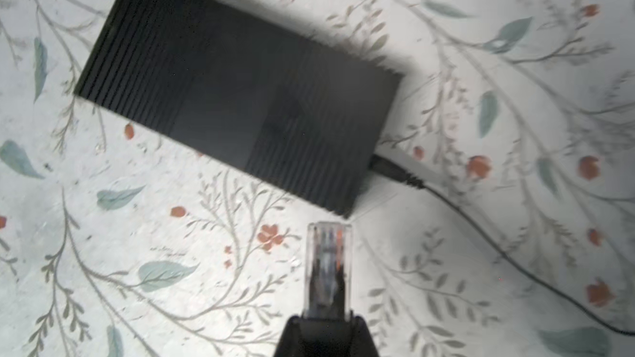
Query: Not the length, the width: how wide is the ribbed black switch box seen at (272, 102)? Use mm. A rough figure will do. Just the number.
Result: 64
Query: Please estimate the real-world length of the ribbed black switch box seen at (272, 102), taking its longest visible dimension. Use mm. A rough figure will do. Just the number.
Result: 141
